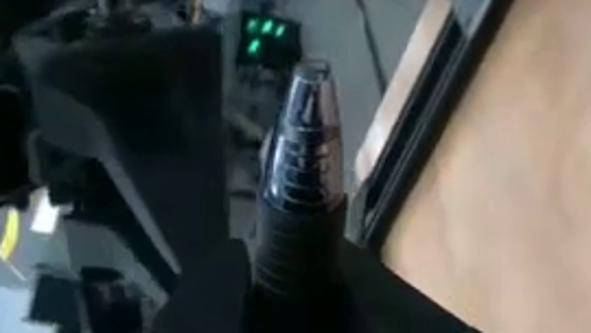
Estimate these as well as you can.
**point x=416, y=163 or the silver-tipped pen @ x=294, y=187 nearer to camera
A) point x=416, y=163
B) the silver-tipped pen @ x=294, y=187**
B

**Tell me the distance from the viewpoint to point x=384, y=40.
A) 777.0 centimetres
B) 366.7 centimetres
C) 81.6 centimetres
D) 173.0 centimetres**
B

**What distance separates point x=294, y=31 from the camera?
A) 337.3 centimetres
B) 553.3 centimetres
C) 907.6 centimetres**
B

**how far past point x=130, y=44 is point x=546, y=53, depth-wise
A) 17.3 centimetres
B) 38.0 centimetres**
B

